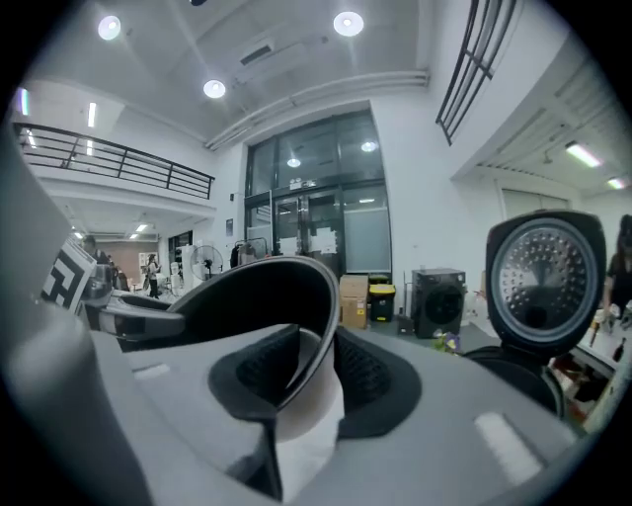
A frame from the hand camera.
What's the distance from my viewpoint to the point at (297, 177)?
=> It's roughly 125.2in from the lens.
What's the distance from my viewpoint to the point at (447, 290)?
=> It's roughly 55.2in from the lens.
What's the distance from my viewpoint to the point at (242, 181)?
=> It's roughly 135.5in from the lens.
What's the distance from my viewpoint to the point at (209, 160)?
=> It's roughly 134.5in from the lens.
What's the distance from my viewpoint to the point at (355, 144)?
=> It's roughly 107.0in from the lens.
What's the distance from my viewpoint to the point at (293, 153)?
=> It's roughly 126.2in from the lens.
